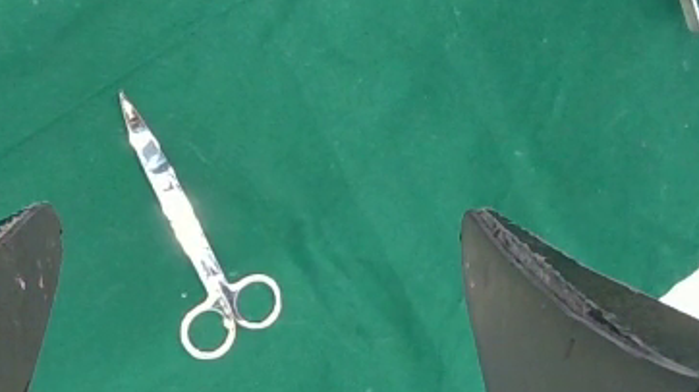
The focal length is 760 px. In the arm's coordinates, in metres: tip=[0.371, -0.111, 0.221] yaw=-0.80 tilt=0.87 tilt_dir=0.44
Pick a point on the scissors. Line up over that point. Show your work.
Scissors: pixel (221, 300)
Where the gripper would land: (115, 137)
Offset right in the picture ≈ 0.051 m
Offset up in the picture ≈ -0.080 m
Picture right, in the arm's axes = (cos(yaw), sin(yaw)) = (cos(-0.80), sin(-0.80)) = (0.697, -0.717)
Picture up, in the arm's axes = (-sin(yaw), cos(yaw)) = (0.717, 0.697)
Move = offset right · picture right + offset up · picture up = 0.051 · (0.697, -0.717) + (-0.080) · (0.717, 0.697) = (-0.022, -0.092) m
Goal = tip + move = (0.371, -0.111) + (-0.022, -0.092) = (0.349, -0.203) m
Distance to move = √((-0.022)² + (-0.092)²) = 0.095 m
Lined up already (within 0.02 m)? 0.095 ≥ 0.02, so no
